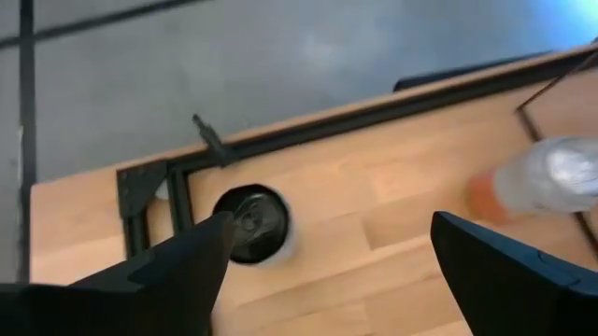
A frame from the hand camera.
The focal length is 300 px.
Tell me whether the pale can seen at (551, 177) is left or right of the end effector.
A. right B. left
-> A
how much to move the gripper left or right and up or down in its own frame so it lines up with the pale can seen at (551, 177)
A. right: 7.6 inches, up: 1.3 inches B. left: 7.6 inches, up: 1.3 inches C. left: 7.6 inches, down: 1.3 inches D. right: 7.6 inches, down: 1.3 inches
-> D
